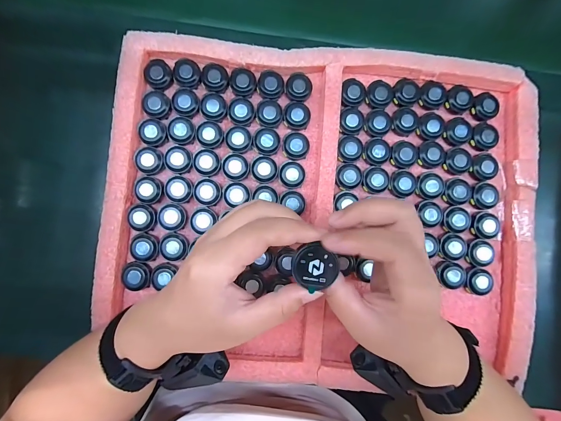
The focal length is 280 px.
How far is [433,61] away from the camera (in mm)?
316

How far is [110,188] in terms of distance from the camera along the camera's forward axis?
11.44 inches

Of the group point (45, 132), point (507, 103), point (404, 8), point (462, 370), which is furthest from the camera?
point (404, 8)

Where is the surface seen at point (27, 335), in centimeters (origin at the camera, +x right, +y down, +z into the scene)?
(-37.2, 18.4, 41.3)

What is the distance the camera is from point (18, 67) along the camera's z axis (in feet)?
1.199

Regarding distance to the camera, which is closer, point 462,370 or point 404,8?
point 462,370

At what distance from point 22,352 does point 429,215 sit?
0.589 meters

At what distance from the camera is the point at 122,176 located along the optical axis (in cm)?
29.2

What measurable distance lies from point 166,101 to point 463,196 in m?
0.340

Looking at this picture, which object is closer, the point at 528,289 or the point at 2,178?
the point at 528,289

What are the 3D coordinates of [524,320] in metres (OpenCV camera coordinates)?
(0.257, 0.116, 0.297)

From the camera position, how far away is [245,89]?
1.007 ft

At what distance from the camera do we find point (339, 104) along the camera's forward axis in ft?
1.004

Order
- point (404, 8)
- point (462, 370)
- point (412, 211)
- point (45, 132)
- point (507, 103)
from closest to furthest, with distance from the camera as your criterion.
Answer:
point (412, 211) < point (462, 370) < point (507, 103) < point (45, 132) < point (404, 8)

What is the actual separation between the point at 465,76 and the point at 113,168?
0.396 meters

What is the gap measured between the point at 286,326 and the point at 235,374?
70mm

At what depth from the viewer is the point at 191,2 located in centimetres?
96.6

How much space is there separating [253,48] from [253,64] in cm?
1.6

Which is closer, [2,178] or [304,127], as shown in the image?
[304,127]

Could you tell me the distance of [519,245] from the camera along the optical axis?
30.3cm

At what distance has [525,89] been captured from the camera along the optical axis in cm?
31.4

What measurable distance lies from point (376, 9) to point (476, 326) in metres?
1.139

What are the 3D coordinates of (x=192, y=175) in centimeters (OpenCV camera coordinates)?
(-9.7, -3.8, 30.9)
